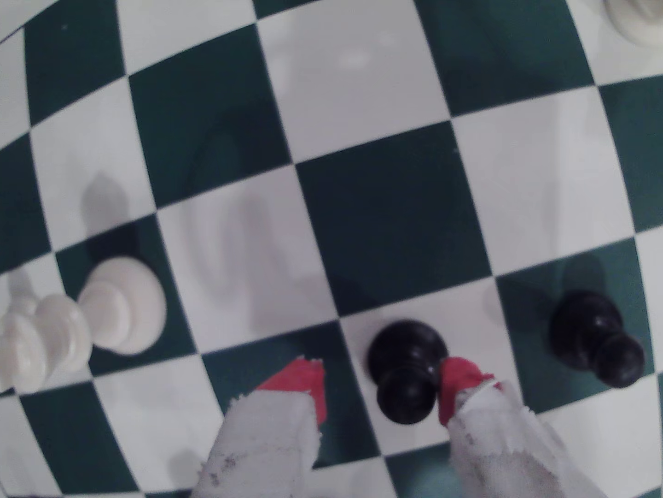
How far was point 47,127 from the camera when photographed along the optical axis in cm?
13.8

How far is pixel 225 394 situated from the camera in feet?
0.454

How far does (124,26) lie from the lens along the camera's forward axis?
13.2 cm

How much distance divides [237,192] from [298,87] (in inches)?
1.12

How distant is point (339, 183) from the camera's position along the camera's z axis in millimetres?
129

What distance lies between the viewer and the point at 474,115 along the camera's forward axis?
12.3 cm

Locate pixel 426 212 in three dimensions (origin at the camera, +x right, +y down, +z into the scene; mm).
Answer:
(21, -8, 127)

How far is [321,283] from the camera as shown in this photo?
0.433 ft

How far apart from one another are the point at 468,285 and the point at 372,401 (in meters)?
0.036

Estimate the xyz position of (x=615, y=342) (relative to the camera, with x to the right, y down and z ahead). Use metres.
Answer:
(0.055, 0.018, 0.099)

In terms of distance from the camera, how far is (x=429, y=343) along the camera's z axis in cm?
12.4

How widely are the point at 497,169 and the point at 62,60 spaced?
0.403 ft

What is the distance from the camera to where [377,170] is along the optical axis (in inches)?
5.02

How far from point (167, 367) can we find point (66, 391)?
0.130 feet

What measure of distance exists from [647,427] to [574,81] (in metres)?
0.092

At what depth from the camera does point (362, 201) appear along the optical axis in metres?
0.129

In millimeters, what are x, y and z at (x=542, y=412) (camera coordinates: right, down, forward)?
(51, 41, 128)

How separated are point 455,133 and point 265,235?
0.163 ft
